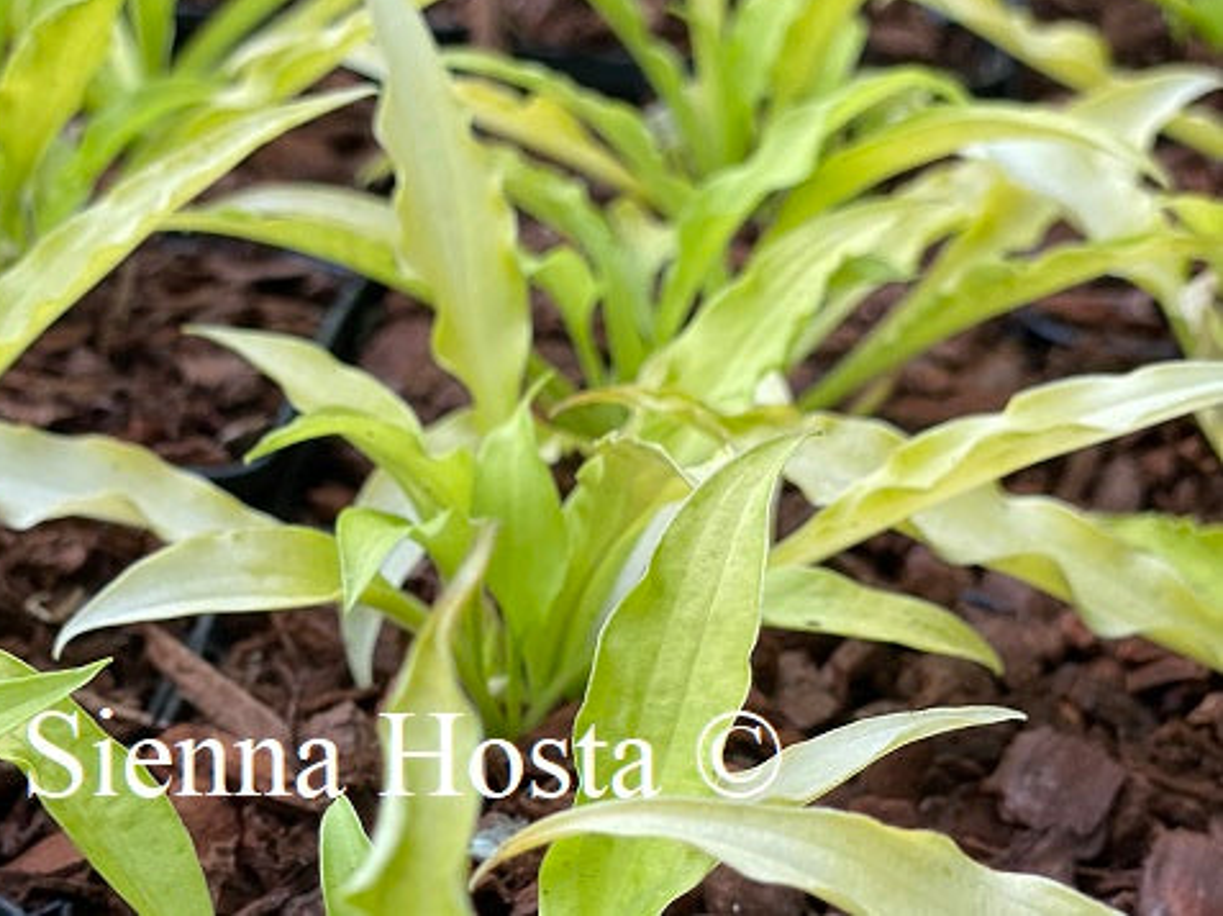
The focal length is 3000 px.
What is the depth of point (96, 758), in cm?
48.9
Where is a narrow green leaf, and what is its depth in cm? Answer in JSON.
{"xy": [37, 475], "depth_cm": 56.4}
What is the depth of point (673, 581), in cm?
47.8
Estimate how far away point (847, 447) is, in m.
0.579
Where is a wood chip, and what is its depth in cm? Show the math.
Location: (1057, 781)
Endpoints: (996, 771), (1119, 791)
Size in pixels = √((1119 - 996)² + (791 - 771)²) = 125 px
Actual size ≈ 2.3 cm
Distance from the camera = focal length · actual size / size in pixels = 3000 · 2.3 / 125 = 55.2 cm
